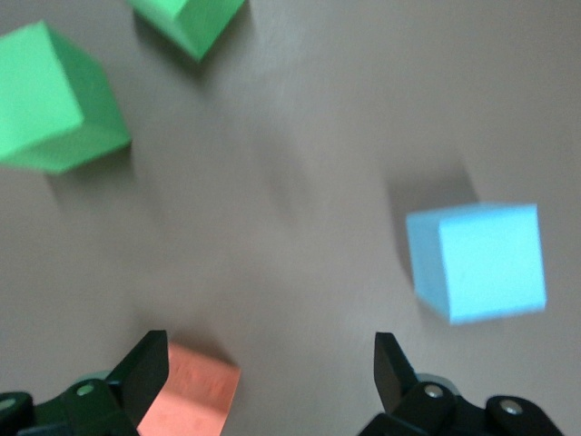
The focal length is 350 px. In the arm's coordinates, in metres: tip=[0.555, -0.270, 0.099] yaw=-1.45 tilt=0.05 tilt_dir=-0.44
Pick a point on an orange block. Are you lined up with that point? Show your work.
Orange block: pixel (192, 404)
Going straight down, the gripper lands at: (276, 296)
Offset right in the picture ~ -0.052 m
Offset up in the picture ~ -0.052 m
Picture right, in the arm's axes = (cos(yaw), sin(yaw)) = (cos(-1.45), sin(-1.45)) = (0.121, -0.993)
Picture up, in the arm's axes = (-sin(yaw), cos(yaw)) = (0.993, 0.121)
Move = offset right * picture right + offset up * picture up = -0.052 * (0.121, -0.993) + (-0.052) * (0.993, 0.121) = (-0.058, 0.045) m
New position = tip + move = (0.555, -0.270) + (-0.058, 0.045) = (0.497, -0.225) m
Length of the move = sqrt((-0.058)**2 + 0.045**2) = 0.073 m
Lined up (within 0.02 m)? 0.073 >= 0.02, so no
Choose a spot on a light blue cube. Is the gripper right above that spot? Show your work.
Light blue cube: pixel (477, 253)
Going straight down, the gripper lands at: (276, 296)
Offset right in the picture ~ 0.123 m
Offset up in the picture ~ 0.039 m
Picture right, in the arm's axes = (cos(yaw), sin(yaw)) = (cos(-1.45), sin(-1.45)) = (0.121, -0.993)
Picture up, in the arm's axes = (-sin(yaw), cos(yaw)) = (0.993, 0.121)
Move = offset right * picture right + offset up * picture up = 0.123 * (0.121, -0.993) + 0.039 * (0.993, 0.121) = (0.054, -0.117) m
New position = tip + move = (0.555, -0.270) + (0.054, -0.117) = (0.609, -0.387) m
Length of the move = sqrt(0.054**2 + (-0.117)**2) = 0.129 m
Lined up (within 0.02 m)? 0.129 >= 0.02, so no
